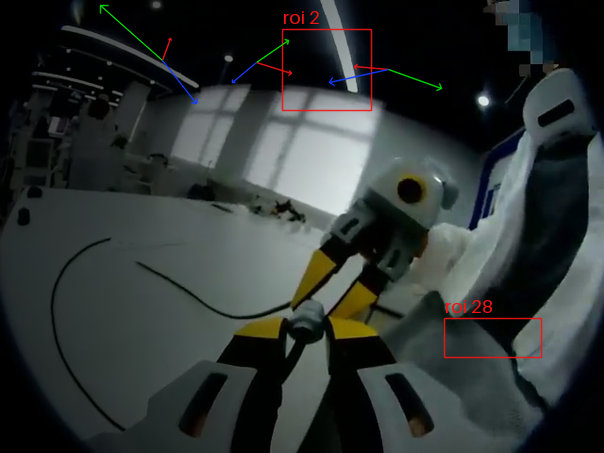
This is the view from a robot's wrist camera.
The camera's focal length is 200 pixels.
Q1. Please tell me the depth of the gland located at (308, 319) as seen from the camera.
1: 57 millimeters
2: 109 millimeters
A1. 2

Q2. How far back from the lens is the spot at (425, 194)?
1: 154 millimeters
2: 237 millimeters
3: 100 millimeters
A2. 1

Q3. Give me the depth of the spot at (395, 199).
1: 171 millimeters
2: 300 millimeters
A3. 1

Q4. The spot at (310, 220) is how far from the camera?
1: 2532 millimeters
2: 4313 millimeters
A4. 1

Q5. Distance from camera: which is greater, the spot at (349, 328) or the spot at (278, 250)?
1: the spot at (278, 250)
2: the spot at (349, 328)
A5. 1

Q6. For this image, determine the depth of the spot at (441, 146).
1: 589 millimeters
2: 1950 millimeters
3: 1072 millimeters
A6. 2

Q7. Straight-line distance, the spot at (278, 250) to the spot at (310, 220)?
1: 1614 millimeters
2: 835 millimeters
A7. 1

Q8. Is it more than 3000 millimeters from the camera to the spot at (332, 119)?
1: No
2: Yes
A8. 1

